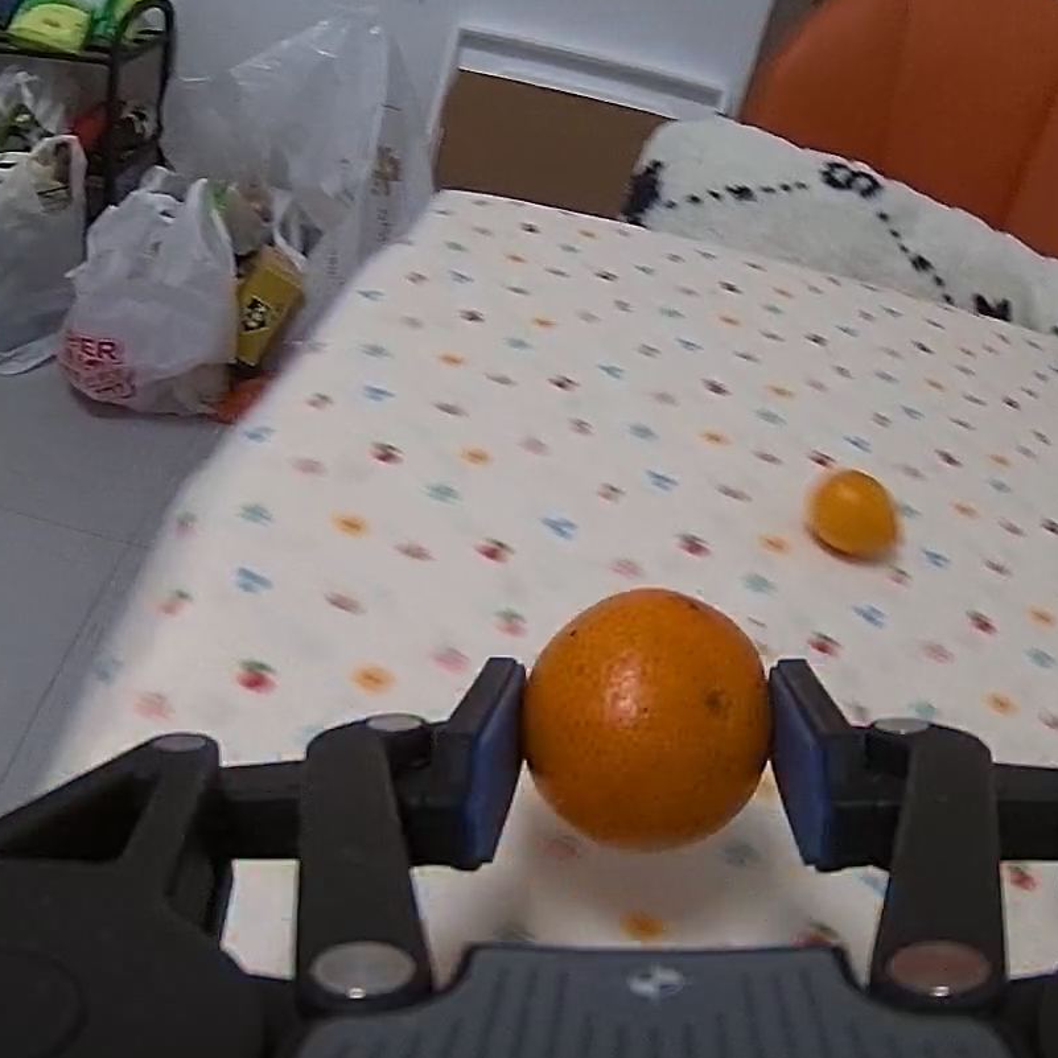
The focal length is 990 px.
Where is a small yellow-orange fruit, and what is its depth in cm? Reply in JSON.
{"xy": [851, 513], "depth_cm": 27.8}
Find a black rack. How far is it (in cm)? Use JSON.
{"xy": [114, 95], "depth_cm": 132.8}
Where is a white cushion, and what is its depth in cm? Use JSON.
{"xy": [875, 229], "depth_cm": 73.4}
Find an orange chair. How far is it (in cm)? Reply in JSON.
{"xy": [1046, 123], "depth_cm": 80.8}
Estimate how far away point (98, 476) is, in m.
1.213
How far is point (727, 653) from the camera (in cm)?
14.1
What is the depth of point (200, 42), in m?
1.495
